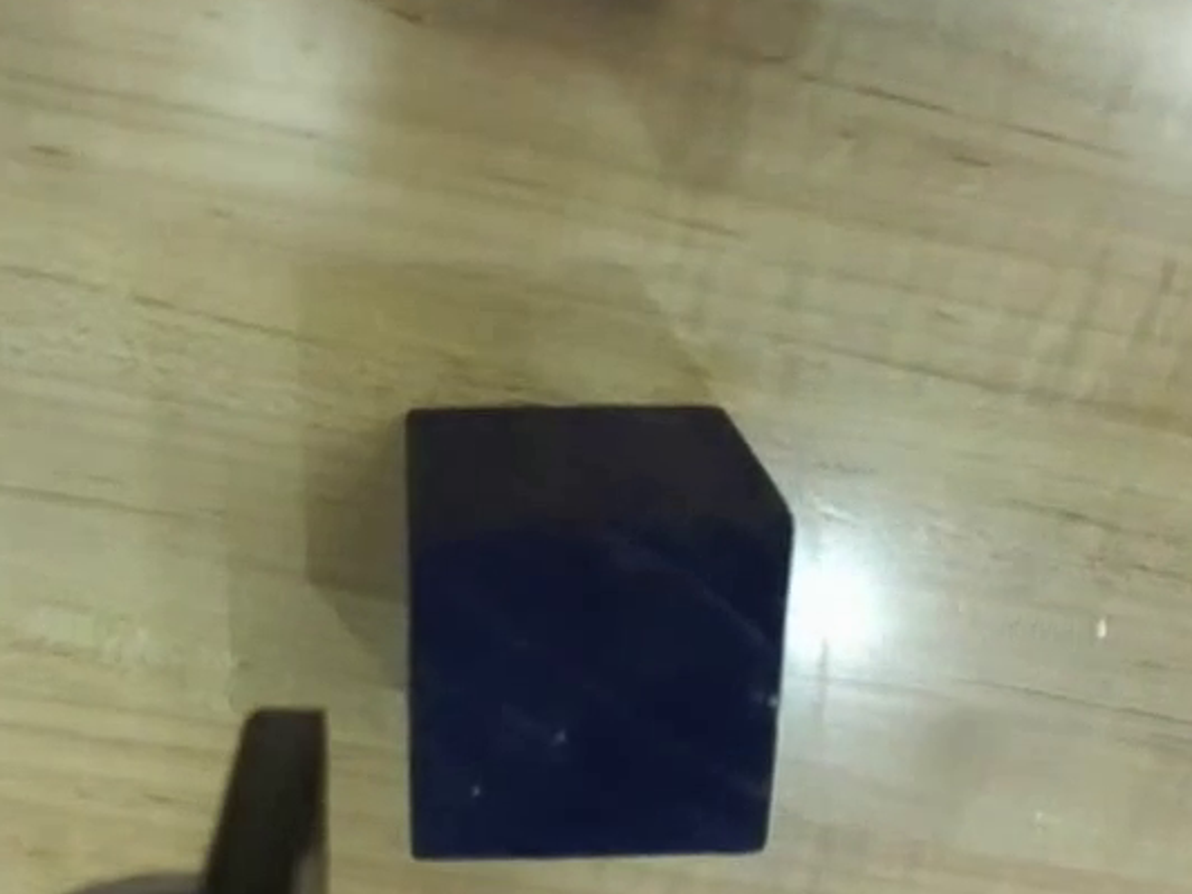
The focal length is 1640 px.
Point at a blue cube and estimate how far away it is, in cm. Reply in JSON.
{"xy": [594, 657], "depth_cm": 22.0}
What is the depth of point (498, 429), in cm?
24.8
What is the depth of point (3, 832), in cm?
28.2
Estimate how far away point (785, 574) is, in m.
0.22
